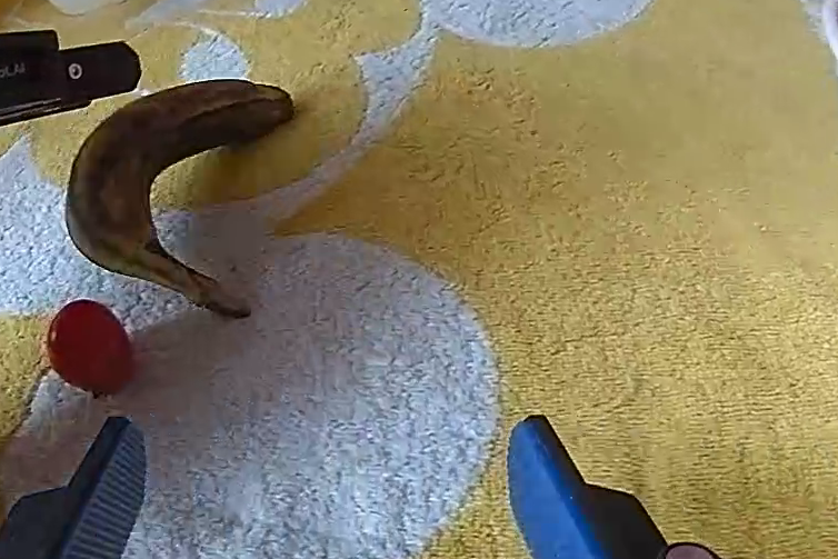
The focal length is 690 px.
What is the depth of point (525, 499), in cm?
10.5
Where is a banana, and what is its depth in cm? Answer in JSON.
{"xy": [151, 162], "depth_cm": 24.1}
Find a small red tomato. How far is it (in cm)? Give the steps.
Pixel: (90, 346)
Edges: (55, 314), (126, 385)
Span in the image = √((126 − 55)² + (385 − 314)²) = 100 px
Real span ≈ 3.1 cm
Distance from the camera = focal length × real span ÷ span in the image = 690 × 3.1 ÷ 100 = 21.4 cm
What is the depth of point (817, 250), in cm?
17.3
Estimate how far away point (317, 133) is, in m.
0.282
